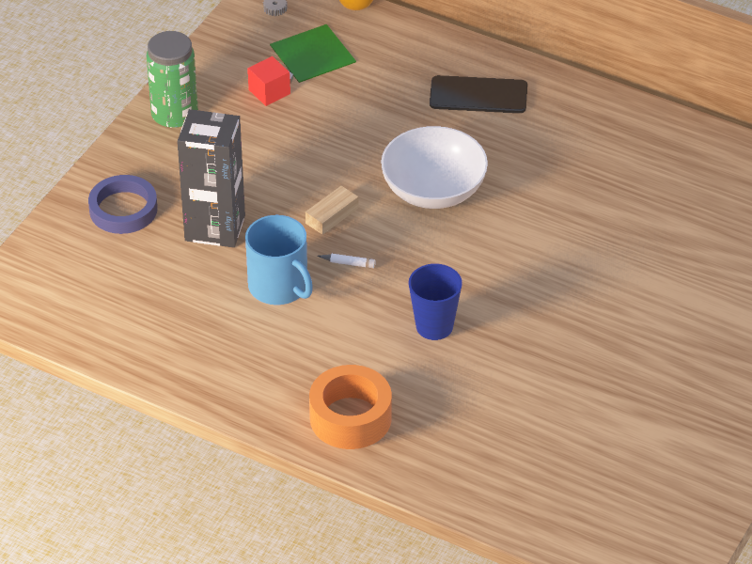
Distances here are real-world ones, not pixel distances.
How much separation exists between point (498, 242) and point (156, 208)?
20.05 inches

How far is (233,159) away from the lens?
13.242 ft

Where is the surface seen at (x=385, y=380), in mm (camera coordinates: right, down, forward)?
(14, 135, 3889)

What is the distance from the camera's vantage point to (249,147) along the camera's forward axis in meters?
4.287

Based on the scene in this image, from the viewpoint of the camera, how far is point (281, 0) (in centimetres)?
450.8

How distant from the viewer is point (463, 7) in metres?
4.474

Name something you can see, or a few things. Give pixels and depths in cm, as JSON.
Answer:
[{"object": "mug", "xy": [277, 260], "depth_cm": 399.2}, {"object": "gear", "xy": [274, 7], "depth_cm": 449.7}]

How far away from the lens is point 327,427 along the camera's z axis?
3.847 meters

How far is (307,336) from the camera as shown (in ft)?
13.164

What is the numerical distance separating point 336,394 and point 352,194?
38.9 centimetres

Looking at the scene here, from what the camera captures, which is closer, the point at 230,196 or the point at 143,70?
the point at 230,196

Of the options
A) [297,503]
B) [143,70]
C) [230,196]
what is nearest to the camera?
[230,196]

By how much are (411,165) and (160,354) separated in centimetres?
51.8

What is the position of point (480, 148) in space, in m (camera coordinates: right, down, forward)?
(0.156, -0.198, 4.205)

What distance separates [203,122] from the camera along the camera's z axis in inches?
158.58

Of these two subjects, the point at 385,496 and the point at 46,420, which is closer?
the point at 385,496

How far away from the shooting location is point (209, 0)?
5564 mm

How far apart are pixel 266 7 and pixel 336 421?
919 mm
